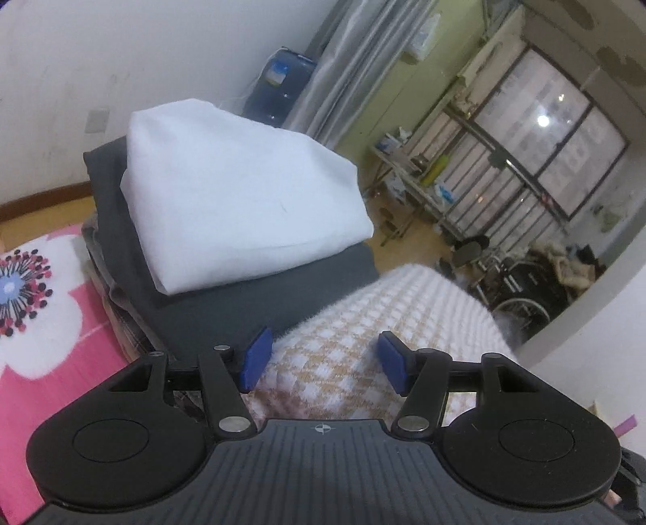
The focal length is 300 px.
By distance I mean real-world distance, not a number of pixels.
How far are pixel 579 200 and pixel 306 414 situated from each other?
305.8cm

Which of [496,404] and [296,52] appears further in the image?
[296,52]

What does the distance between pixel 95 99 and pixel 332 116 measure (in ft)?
3.01

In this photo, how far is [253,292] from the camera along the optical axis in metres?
0.20

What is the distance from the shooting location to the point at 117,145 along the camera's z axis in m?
0.20

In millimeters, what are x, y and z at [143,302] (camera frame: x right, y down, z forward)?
(-115, 22, 170)

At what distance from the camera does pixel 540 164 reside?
2100mm

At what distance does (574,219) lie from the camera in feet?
6.70

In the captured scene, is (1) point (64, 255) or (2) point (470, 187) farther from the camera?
(2) point (470, 187)

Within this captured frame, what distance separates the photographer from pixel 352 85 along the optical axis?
1072 millimetres

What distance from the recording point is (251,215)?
0.20 m

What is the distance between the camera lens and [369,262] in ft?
1.04

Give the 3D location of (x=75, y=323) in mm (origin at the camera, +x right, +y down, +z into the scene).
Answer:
(-252, 55, 231)

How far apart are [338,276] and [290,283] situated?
0.06 m

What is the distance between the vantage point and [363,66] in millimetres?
1014

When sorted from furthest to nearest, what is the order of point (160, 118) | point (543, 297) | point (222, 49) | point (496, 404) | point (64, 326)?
point (543, 297) → point (222, 49) → point (64, 326) → point (160, 118) → point (496, 404)

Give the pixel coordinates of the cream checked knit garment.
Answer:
[363,323]

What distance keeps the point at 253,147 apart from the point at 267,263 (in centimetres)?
10.2
